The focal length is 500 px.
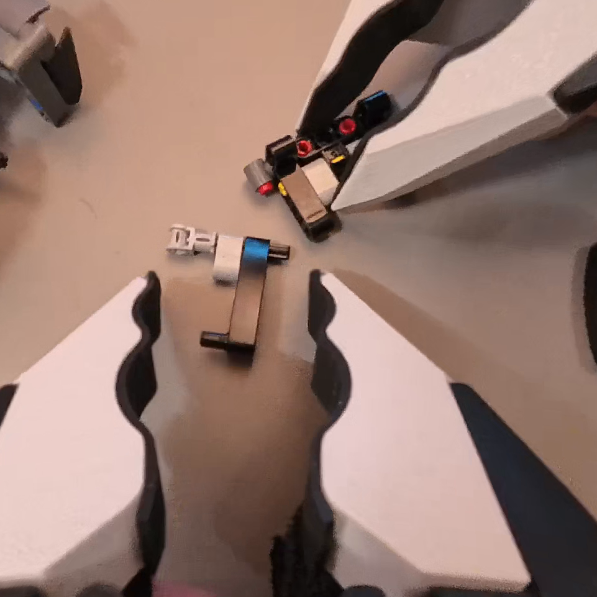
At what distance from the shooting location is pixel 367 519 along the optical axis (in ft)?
0.22

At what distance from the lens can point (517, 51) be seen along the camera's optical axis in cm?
11.9

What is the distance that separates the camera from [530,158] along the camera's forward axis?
0.598 ft

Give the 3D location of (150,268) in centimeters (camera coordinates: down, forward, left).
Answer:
(-0.9, 16.0, 5.0)

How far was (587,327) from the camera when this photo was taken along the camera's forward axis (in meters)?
0.17

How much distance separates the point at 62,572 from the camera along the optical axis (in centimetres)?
5.7

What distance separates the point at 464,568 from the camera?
6.4 cm

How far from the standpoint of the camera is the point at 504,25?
0.395ft

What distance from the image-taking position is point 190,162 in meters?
0.17

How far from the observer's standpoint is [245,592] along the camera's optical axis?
139mm
